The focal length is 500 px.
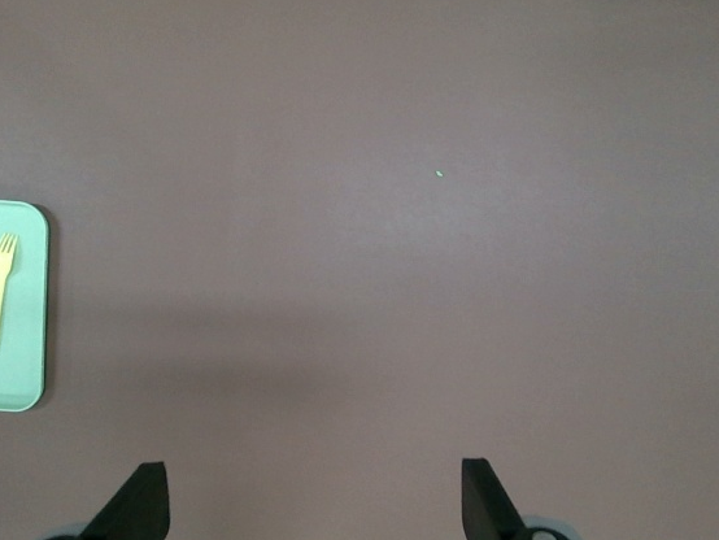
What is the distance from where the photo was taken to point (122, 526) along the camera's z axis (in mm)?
116

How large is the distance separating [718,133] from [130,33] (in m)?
0.726

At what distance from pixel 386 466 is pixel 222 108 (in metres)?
0.494

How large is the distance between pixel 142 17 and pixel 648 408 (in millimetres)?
797

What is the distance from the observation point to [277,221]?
62.1cm

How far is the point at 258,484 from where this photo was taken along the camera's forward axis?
640mm

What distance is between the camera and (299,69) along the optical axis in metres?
0.612

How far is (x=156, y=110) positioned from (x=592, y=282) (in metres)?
0.579

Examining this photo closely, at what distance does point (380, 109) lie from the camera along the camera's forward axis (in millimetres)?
616

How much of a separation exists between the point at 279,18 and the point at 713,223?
1.934ft

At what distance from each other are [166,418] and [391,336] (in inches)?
12.09

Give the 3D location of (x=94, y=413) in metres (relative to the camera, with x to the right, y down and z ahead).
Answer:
(-0.343, 0.185, 0.631)

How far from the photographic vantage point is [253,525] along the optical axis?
64.2 cm

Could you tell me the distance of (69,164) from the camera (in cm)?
61.3

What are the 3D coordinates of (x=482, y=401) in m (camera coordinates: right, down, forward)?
(0.156, 0.168, 0.638)

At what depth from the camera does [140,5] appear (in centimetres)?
60.5

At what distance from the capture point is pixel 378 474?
641 mm

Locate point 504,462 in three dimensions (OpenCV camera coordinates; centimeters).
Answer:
(18.7, 24.9, 64.3)
